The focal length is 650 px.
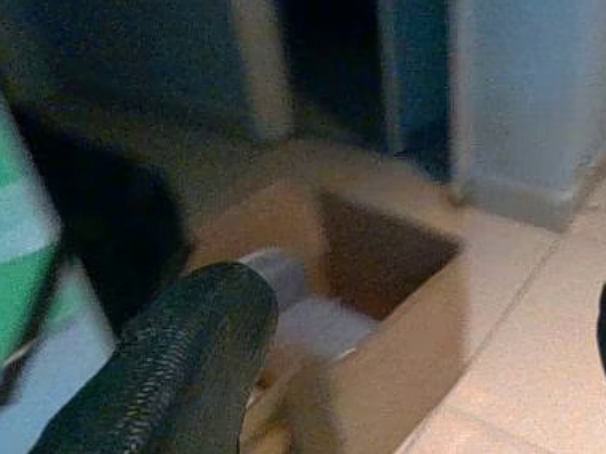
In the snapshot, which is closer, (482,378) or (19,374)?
(19,374)

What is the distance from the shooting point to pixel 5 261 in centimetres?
45.0

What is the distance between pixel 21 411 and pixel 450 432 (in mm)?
686

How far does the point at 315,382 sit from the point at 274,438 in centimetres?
14.2

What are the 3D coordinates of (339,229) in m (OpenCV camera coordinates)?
(0.065, 0.004, 1.137)

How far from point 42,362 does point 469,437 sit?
0.694 m

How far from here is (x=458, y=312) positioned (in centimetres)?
97.7

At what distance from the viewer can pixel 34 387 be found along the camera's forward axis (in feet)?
1.618

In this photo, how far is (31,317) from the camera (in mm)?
476

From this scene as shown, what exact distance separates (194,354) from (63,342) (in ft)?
1.518

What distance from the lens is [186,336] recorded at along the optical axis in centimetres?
7.7

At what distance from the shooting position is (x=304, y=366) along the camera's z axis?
33.16 inches

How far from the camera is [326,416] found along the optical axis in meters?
0.874

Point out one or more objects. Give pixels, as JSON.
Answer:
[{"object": "open cardboard box", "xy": [349, 347]}]

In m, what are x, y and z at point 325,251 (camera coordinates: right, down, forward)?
(0.042, 0.045, 1.193)

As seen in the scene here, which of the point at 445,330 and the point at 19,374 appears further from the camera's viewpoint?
the point at 445,330

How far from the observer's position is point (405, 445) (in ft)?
3.252
